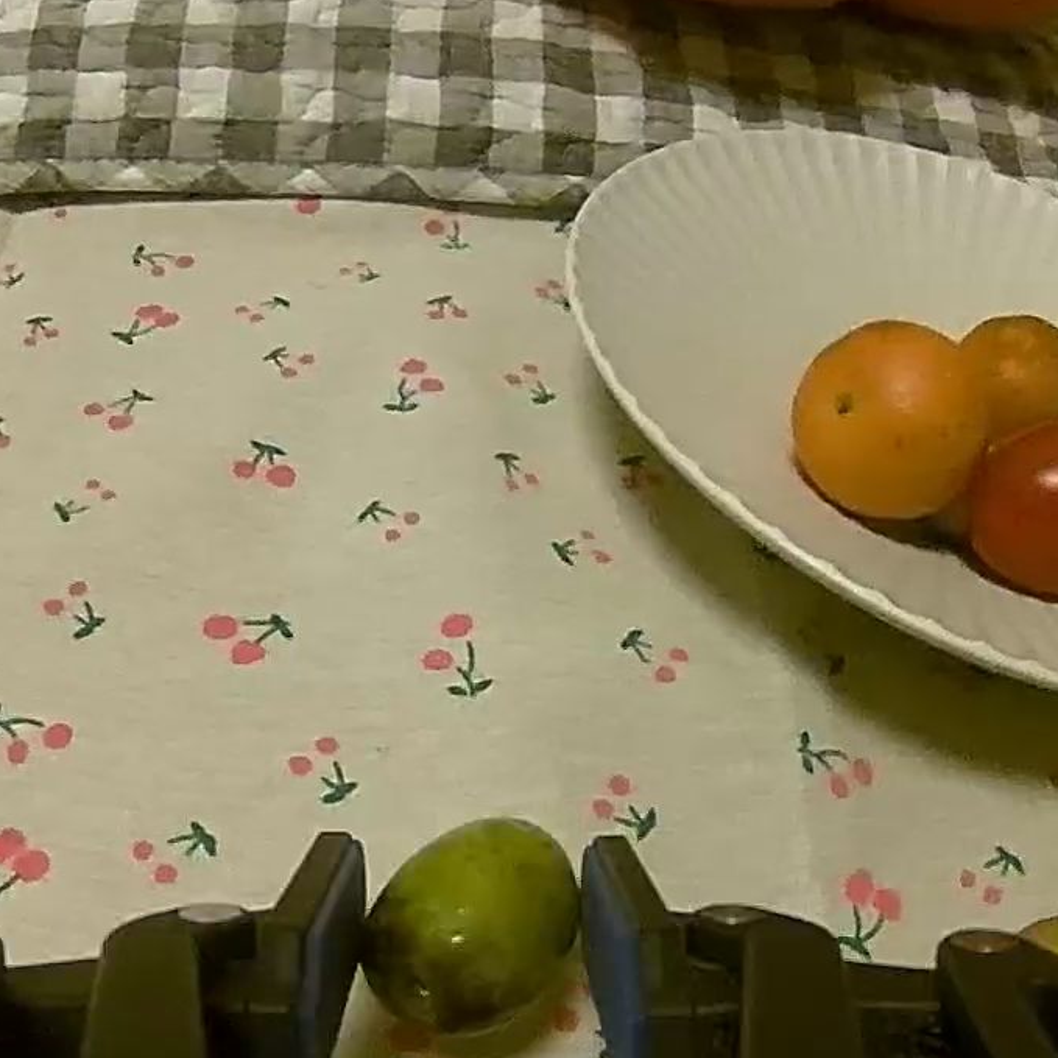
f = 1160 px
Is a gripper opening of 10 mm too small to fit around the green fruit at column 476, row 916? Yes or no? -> Yes
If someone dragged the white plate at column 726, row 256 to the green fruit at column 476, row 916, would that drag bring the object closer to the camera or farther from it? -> Closer
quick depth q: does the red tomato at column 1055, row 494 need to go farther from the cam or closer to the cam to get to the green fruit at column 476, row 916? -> Closer
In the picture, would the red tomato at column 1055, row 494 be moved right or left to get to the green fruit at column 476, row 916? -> Left
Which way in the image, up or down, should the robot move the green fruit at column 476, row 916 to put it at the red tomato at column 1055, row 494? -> Up
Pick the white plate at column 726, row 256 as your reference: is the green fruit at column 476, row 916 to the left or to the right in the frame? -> Left
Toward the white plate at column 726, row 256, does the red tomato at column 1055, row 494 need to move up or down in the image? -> Up
